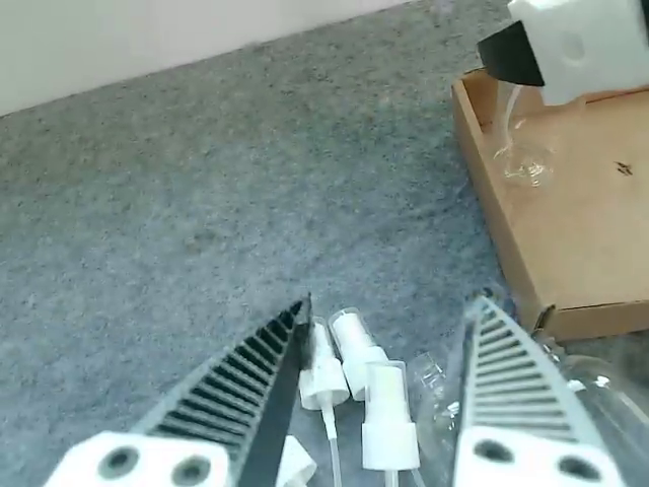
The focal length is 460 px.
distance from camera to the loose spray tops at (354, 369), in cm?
~21.0 centimetres

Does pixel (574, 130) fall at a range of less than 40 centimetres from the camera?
Yes

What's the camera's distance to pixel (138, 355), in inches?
~10.1 inches

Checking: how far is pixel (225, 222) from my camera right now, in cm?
~29.7 centimetres

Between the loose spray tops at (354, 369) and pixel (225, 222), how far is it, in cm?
~13.7 centimetres

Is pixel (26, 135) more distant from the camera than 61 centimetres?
No

